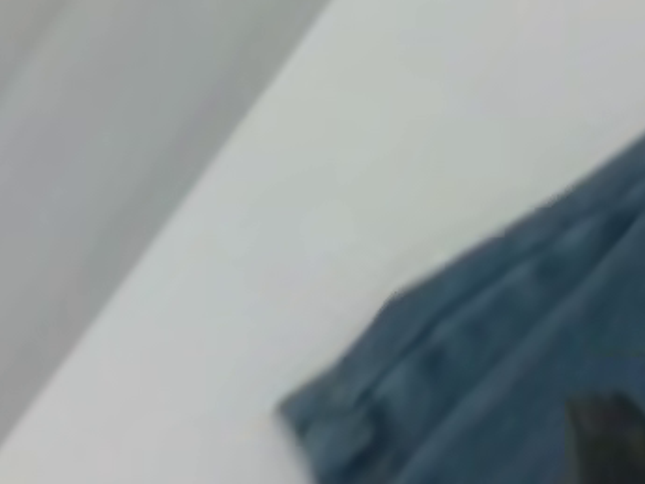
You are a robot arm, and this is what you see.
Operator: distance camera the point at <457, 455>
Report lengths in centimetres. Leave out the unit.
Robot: 27.9
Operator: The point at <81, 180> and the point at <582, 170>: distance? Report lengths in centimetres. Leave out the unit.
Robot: 16.1
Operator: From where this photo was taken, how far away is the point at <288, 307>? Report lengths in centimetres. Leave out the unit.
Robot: 31.8
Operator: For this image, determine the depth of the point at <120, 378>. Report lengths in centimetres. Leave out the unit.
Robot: 33.5
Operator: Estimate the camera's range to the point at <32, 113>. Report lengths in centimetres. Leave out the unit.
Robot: 36.3
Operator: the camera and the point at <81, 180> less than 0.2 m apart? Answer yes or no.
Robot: No
